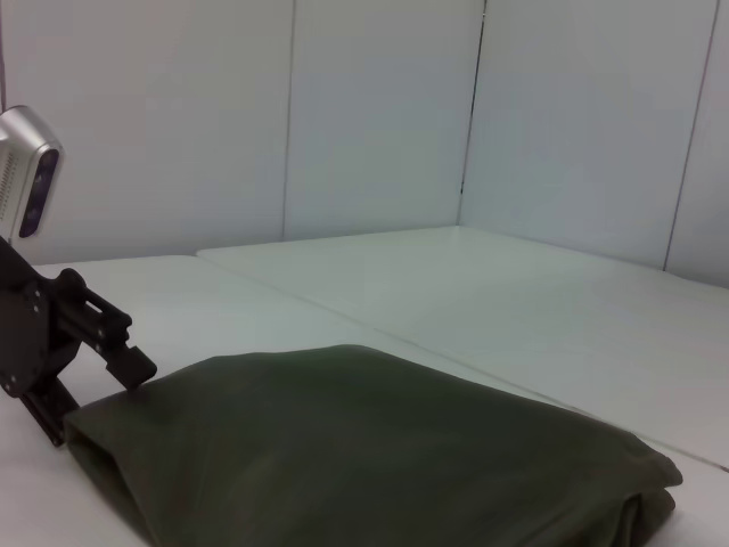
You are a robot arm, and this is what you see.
**what depth is the surface at (279,96) at
(A) 1043 mm
(B) 370 mm
(C) 621 mm
(D) 220 mm**
A

**How far from the surface at (196,239) is the surface at (301,179)?
(A) 110 mm
(B) 60 mm
(C) 200 mm
(D) 363 mm**
C

**Depth reading at the surface at (564,92)?
(A) 1178 mm
(B) 662 mm**
A

**I'm wondering how far the surface at (279,96) is from the surface at (622,83).
(A) 542 mm
(B) 929 mm**
A

**Could you check if the surface at (301,179) is closer to the camera than 3000 mm?
(A) No
(B) Yes**
B

**camera to the surface at (196,239) distance pls
(A) 1894 mm
(B) 1020 mm**
B

**What's the camera depth reading for the surface at (314,173)?
(A) 564 mm
(B) 1125 mm**
B

